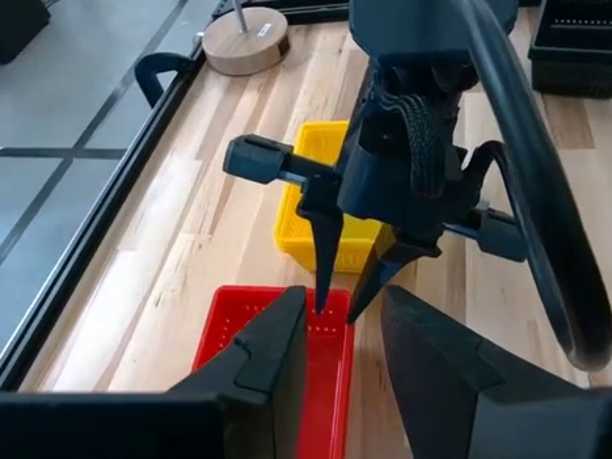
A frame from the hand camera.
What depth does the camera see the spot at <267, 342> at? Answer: The spot at <267, 342> is at a depth of 7.3 cm.
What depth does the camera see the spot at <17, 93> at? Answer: The spot at <17, 93> is at a depth of 272.3 cm.
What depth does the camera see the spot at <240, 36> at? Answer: The spot at <240, 36> is at a depth of 66.5 cm.
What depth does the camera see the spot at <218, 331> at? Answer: The spot at <218, 331> is at a depth of 34.1 cm.
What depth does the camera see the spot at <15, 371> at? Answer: The spot at <15, 371> is at a depth of 40.9 cm.
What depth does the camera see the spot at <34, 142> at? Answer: The spot at <34, 142> is at a depth of 235.7 cm.
